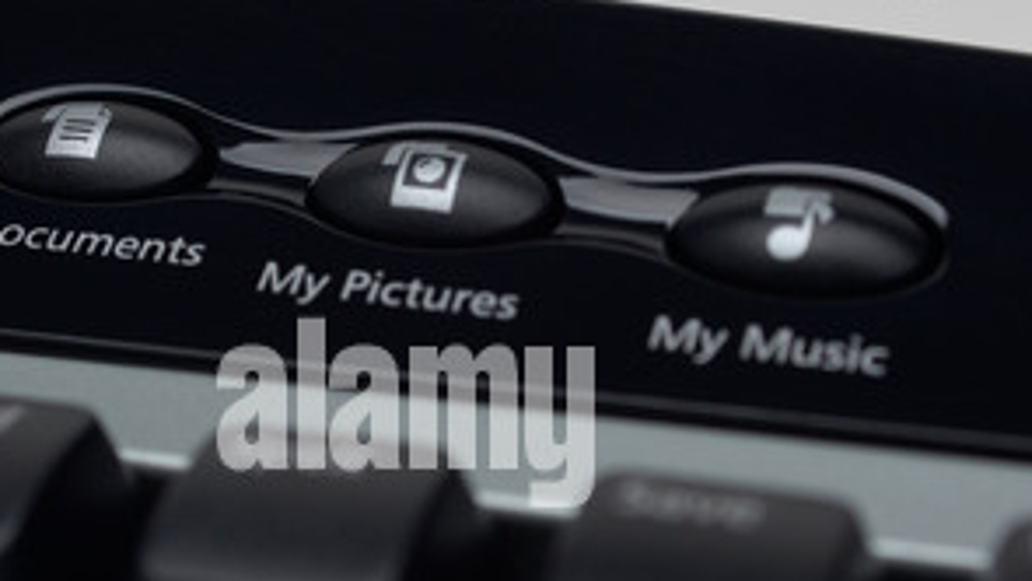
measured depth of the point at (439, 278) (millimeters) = 190
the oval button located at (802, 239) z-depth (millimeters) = 190
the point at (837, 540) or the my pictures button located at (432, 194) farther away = my pictures button located at (432, 194)
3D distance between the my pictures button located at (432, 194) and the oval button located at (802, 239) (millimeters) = 20
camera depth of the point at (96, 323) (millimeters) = 189
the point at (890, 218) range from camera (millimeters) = 191
